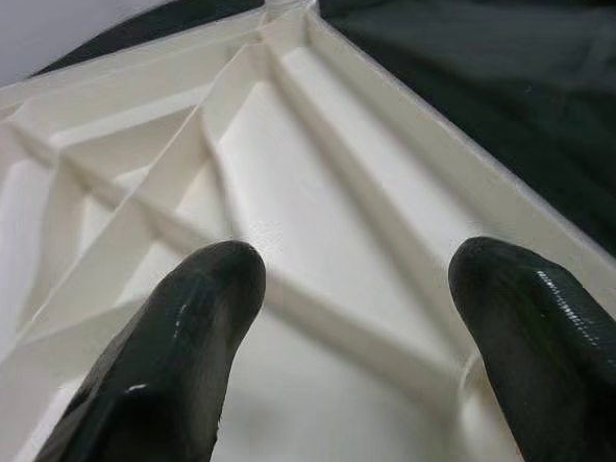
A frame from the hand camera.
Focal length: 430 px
3D distance between point <206, 348> and point <527, 284> (centimetres): 5
Euclidean point <236, 283>–point <125, 360> (centimetres): 3
point <525, 338> range from camera (centimetres): 7
nearer to lens (point <125, 360> / point <233, 253>): point <125, 360>
